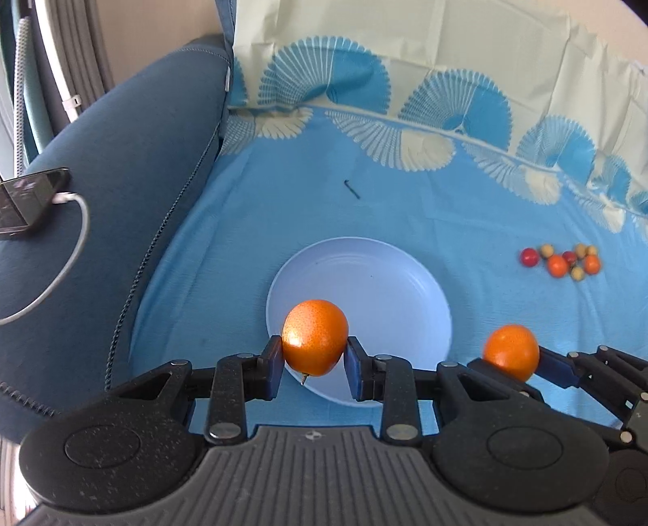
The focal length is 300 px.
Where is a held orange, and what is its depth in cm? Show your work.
Location: (315, 338)
Endpoints: (292, 308), (335, 365)
Apparent size = √((335 − 292)² + (365 − 308)²) = 71 px
Actual size ≈ 3.3 cm
Depth = focal length × actual size / apparent size = 300 × 3.3 / 71 = 13.9 cm
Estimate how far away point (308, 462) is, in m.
0.051
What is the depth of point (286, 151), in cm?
46.9
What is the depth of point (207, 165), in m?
0.434
